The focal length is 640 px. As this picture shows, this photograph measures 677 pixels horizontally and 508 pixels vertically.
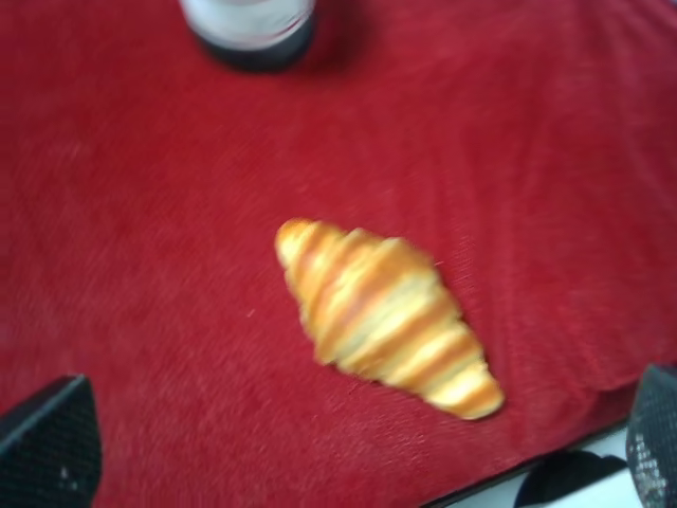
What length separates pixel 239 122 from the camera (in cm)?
41.6

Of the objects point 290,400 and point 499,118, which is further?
point 499,118

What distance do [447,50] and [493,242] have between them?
5.48 inches

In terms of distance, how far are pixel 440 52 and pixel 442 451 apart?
260mm

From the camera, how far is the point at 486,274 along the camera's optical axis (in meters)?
0.397

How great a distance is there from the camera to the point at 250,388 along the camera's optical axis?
1.206ft

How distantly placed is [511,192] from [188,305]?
0.214m

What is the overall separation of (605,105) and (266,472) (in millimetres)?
321

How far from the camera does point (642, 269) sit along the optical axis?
1.330 ft

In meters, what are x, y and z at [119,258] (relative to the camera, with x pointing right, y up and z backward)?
(-0.131, -0.004, -0.385)

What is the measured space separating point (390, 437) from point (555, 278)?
14.1 cm

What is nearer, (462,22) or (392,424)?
(392,424)

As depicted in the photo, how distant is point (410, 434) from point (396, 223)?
0.127 m

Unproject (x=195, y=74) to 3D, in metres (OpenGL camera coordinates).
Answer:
(-0.094, 0.116, -0.423)

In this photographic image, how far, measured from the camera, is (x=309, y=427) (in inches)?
14.31

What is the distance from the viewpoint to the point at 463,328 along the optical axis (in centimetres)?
35.4

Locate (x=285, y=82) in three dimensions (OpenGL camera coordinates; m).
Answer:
(-0.036, 0.112, -0.427)

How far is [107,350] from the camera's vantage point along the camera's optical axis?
14.52 inches

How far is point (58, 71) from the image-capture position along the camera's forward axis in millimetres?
417

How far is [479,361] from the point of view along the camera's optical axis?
0.355 metres
